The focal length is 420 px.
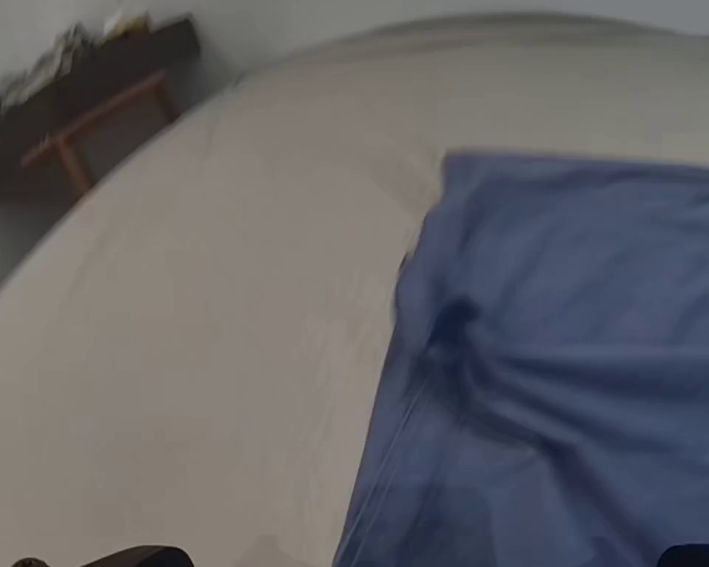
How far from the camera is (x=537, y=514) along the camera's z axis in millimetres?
131

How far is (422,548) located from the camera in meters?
0.134

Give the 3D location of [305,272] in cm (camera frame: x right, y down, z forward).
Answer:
(-3.4, -0.8, 28.9)

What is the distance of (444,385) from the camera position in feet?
0.615

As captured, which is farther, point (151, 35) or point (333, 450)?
point (151, 35)

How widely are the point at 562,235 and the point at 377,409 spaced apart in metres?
0.165

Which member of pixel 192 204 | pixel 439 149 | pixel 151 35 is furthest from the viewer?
pixel 151 35

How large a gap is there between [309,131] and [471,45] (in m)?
0.467

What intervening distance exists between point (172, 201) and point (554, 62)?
60.0 centimetres

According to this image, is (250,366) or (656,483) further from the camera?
(250,366)

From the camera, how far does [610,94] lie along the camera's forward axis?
439 millimetres

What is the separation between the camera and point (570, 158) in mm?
322

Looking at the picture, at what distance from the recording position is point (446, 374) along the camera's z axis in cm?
19.1

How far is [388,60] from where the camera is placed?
0.763 meters

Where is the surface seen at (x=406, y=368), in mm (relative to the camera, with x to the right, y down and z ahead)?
(25, 41, 201)

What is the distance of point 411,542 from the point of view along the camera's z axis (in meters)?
0.137

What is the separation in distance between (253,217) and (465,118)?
252 mm

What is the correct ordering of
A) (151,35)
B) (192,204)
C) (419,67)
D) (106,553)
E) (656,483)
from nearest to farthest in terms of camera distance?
(656,483)
(106,553)
(192,204)
(419,67)
(151,35)

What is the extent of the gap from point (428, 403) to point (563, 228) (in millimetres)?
158

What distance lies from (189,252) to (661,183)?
40.3 cm

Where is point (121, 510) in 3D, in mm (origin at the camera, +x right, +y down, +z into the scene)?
(-131, 113, 184)

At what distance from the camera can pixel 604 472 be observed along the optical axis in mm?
132

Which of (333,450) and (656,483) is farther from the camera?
(333,450)
